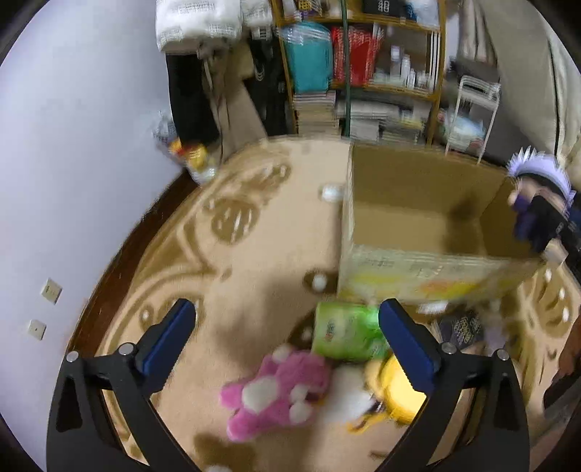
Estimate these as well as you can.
distance from the pink plush at (276, 392) to pixel (206, 79) is roughly 100.9 cm
The green tissue pack at (349, 334) and the pink plush at (276, 392) differ in depth, and the closer of them is the pink plush.
The yellow plush at (396, 396) has a depth from the camera of 14.0 cm.
From the camera's viewpoint, the closer of the open cardboard box at (429, 269) and pixel (367, 129) is the open cardboard box at (429, 269).
Measured point to point, the yellow plush at (396, 396) and pixel (311, 279) are 16.4 cm apart.
Comparing pixel (360, 300) and pixel (206, 79), the smaller distance from the camera belongs to pixel (360, 300).
Relative to the camera, pixel (373, 403) sits at a depth of 14.9 cm.
In this image, the depth of pixel (311, 279) is roughly 26.3 cm.
